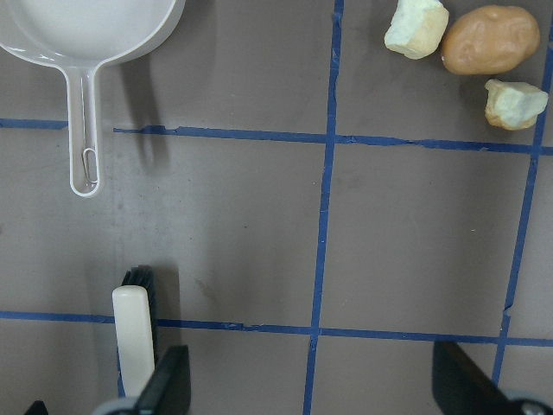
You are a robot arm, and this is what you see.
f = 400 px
Could you estimate how far the spot at column 202, row 317 is from the camera?
[A] 50 centimeters
[B] 85 centimeters
[C] 244 centimeters
[D] 144 centimeters
Answer:
A
What's the 3D distance the spot at column 494, row 14 to the spot at column 378, row 337?
[A] 174 centimeters
[B] 81 centimeters
[C] 371 centimeters
[D] 38 centimeters
Answer:
D
Camera distance of the spot at column 488, row 191?
[A] 47 centimeters
[B] 101 centimeters
Answer:
A
Distance, the spot at column 202, row 317 to the spot at column 284, row 88?
[A] 16 centimeters
[B] 29 centimeters
Answer:
B
Tell me which of the spot at column 378, row 337 and the spot at column 446, row 52 is more distant from the lens.
[A] the spot at column 446, row 52
[B] the spot at column 378, row 337
Answer:
B
the depth at the spot at column 494, row 14?
[A] 39 centimeters
[B] 22 centimeters
Answer:
A
